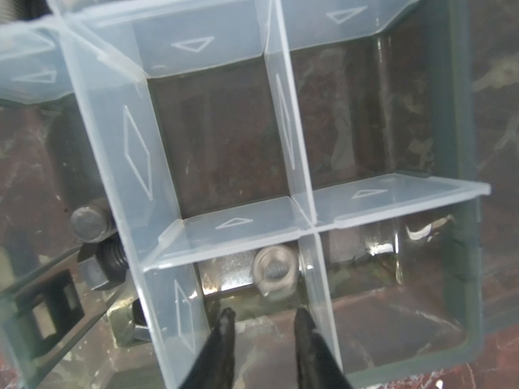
Input: What's the planar correction from the current tool axis to the grey hex nut near (103,276)? In cm, please. Answer in a sentence.
Output: The in-plane displacement between the gripper axis and the grey hex nut near (103,276) amounts to 7.8 centimeters to the left and 0.4 centimeters up.
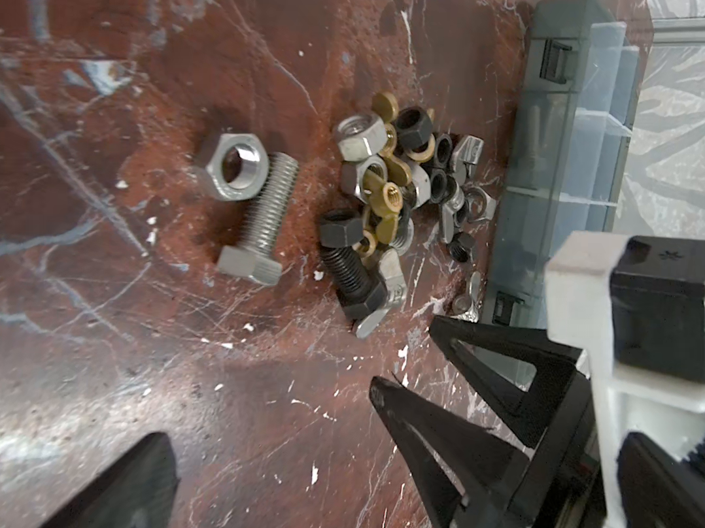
Input: What's the planar correction from the current tool axis to the grey organizer box near (569,87)? In cm, please. Answer in a sentence.
Output: The in-plane displacement between the gripper axis and the grey organizer box near (569,87) amounts to 13.2 centimeters to the right and 1.3 centimeters up.
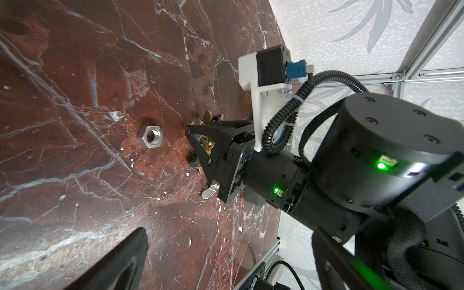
Input: What's the planar correction from the current tool axis to the large hex nut near (150,136)? In cm, please. Answer in a sentence.
Output: The in-plane displacement between the gripper axis and the large hex nut near (150,136) amounts to 9.6 centimeters to the left and 0.8 centimeters up.
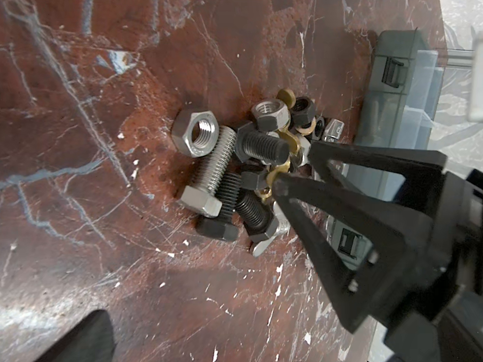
Input: What's the planar correction from the current tool axis to the large silver hex nut near (194,130)? In cm, please. Answer in a sentence.
Output: The in-plane displacement between the gripper axis and the large silver hex nut near (194,130) amounts to 4.7 centimeters to the left and 1.0 centimeters up.
